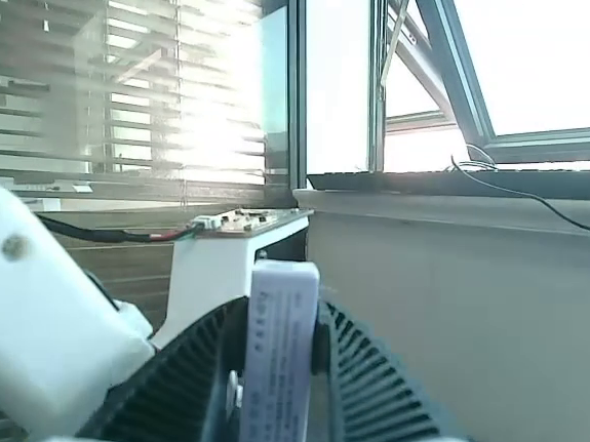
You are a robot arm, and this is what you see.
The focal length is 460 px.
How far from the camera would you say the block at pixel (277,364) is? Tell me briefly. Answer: About 4.5 inches from the camera.
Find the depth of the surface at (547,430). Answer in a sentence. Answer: The surface at (547,430) sits about 17.4 inches away.
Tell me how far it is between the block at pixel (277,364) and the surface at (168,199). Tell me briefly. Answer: Somewhere around 22.0 inches.
